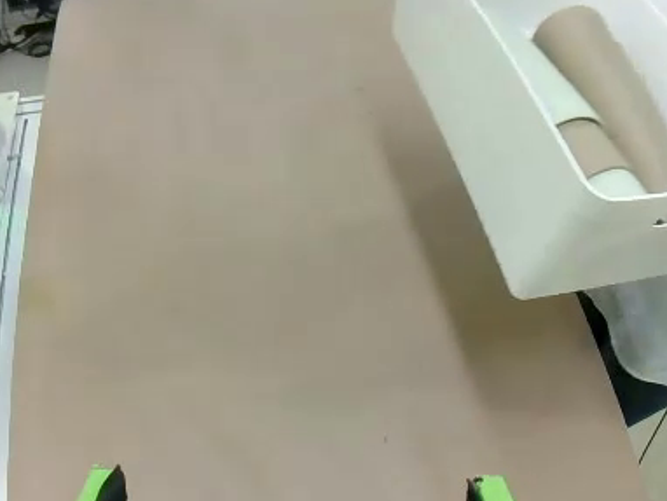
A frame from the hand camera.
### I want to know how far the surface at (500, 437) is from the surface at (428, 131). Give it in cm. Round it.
41 cm

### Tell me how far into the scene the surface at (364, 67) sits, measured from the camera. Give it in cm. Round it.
88 cm

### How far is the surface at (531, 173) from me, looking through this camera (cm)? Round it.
41 cm

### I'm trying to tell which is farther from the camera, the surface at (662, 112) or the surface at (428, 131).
the surface at (428, 131)

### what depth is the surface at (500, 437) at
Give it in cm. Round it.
56 cm

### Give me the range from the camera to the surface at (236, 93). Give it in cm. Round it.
81 cm

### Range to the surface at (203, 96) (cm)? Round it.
80 cm

